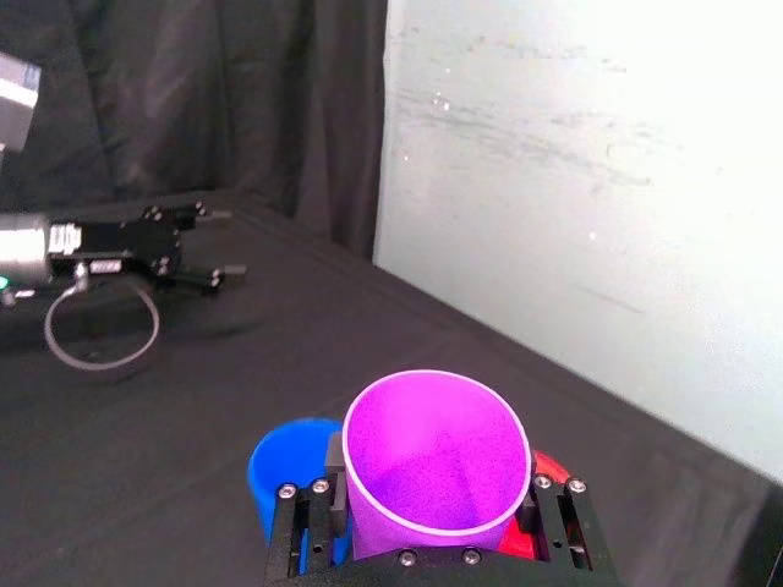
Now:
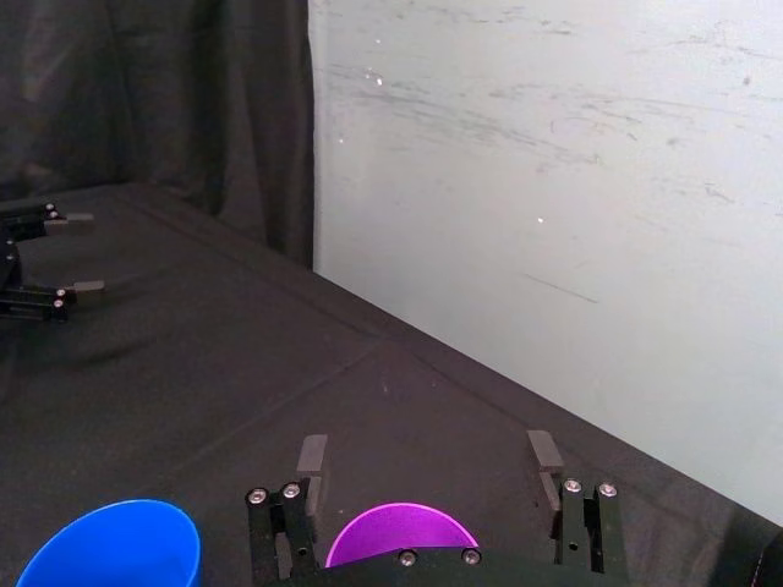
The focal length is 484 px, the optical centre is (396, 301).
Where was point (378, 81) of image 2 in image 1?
[446, 106]
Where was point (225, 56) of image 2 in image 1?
[310, 81]
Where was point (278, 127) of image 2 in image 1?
[350, 144]
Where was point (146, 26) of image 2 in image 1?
[248, 55]
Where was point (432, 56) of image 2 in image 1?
[498, 86]
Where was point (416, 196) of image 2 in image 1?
[475, 210]
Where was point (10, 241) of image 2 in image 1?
[175, 232]
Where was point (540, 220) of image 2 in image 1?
[591, 235]
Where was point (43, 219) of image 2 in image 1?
[194, 215]
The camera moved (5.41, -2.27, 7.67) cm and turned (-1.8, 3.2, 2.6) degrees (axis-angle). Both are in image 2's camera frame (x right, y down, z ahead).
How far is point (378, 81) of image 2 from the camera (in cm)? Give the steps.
In image 1: (446, 106)
Lens distortion: small
Corrected for the turn = (446, 106) rotated by (1.8, -3.2, -2.6) degrees = (410, 87)
Disparity in x = 410 - 378 = 32 px
Pixels from centre = 410 - 396 = 14 px
Depth = (focal length * move right - pixels from centre * move ahead) / disparity = (484 * 5.41 - 14 * 7.67) / 32 = (2618.44 - 107.38) / 32 = 2511.06 / 32 = 78.5 cm
